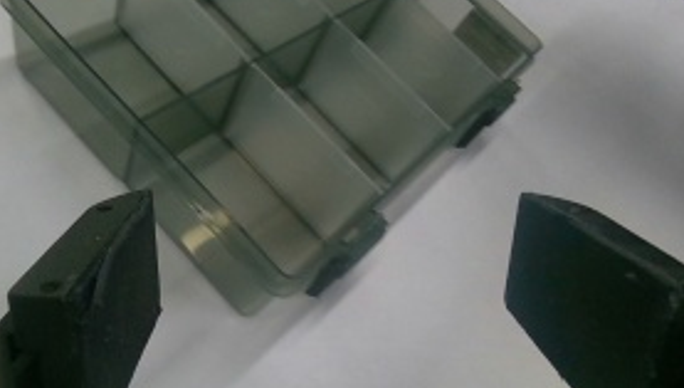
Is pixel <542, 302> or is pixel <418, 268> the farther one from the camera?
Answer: pixel <418, 268>
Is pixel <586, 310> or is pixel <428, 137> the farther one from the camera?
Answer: pixel <428, 137>
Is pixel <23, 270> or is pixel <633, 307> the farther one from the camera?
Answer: pixel <23, 270>
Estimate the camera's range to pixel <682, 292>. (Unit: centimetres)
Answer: 7.4
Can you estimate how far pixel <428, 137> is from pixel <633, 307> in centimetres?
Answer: 14.1
